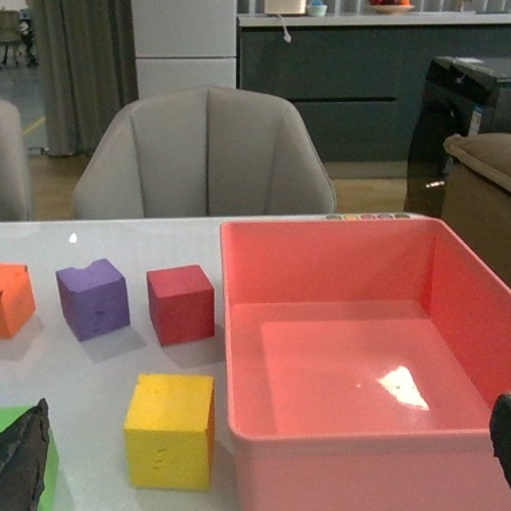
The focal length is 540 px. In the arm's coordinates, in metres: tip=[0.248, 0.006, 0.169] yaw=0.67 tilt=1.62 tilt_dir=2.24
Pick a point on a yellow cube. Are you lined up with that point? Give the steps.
Yellow cube: pixel (171, 428)
Spot straight below the gripper: below the image
Gap right in the image: about -0.037 m
Gap up in the image: about 0.212 m
Image right, in the arm's axes = (cos(yaw), sin(yaw)) = (cos(0.67), sin(0.67)) = (0.784, 0.621)
Image up, in the arm's axes = (-sin(yaw), cos(yaw)) = (-0.621, 0.784)
Move = gap right * image right + gap up * image up = -0.037 * (0.784, 0.621) + 0.212 * (-0.621, 0.784) = (-0.161, 0.143) m
Target = tip + move = (0.248, 0.006) + (-0.161, 0.143) = (0.087, 0.149) m
Distance to move = sqrt((-0.161)^2 + 0.143^2) = 0.215 m
Lined up (within 0.02 m)? 0.215 >= 0.02, so no
